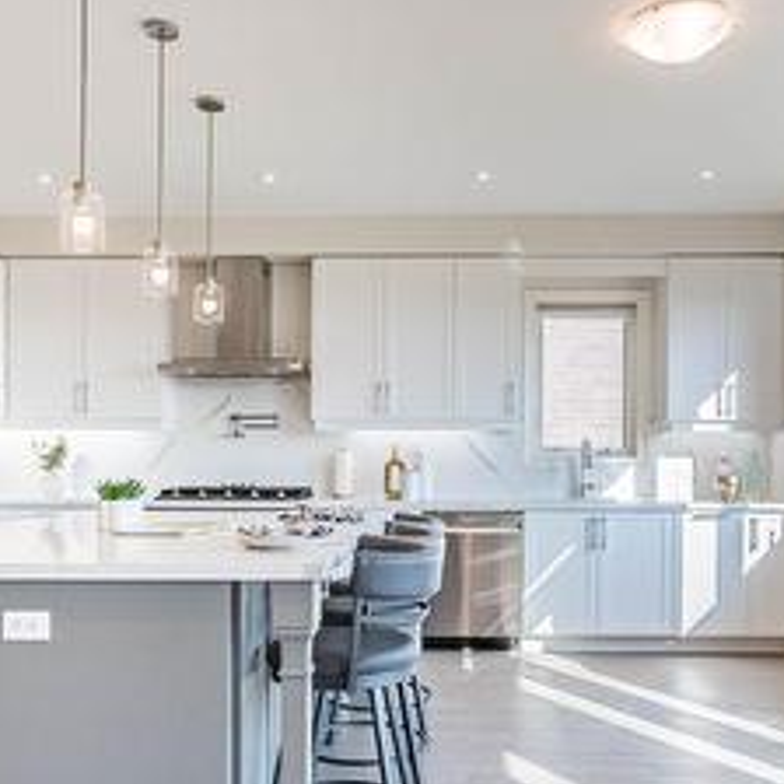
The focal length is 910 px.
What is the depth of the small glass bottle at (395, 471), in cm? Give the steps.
Endpoints: (396, 446), (396, 501)
Actual size ≈ 36.2 cm
Apparent size = 501 - 446 = 55 px
Distance from the camera = focal length · actual size / apparent size = 910 · 36.2 / 55 = 598.9 cm
